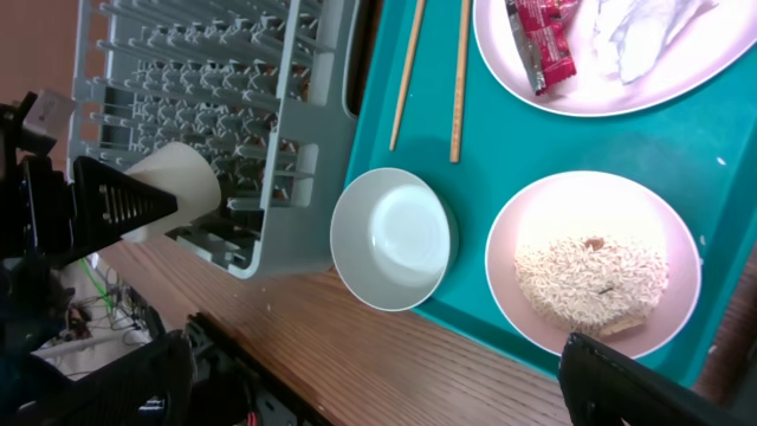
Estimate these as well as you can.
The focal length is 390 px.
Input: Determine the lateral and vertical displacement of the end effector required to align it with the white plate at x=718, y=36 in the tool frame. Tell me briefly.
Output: Go 20.1 centimetres right and 7.2 centimetres up.
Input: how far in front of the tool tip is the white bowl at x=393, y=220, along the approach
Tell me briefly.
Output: 25.8 centimetres or so.
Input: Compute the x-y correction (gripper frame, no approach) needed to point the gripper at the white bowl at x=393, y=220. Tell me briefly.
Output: You'd move 1.6 centimetres right and 8.9 centimetres down.
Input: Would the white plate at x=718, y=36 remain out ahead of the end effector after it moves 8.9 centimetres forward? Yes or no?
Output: yes
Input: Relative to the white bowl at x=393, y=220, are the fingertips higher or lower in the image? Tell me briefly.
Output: In the image, the fingertips appear lower than the white bowl at x=393, y=220.
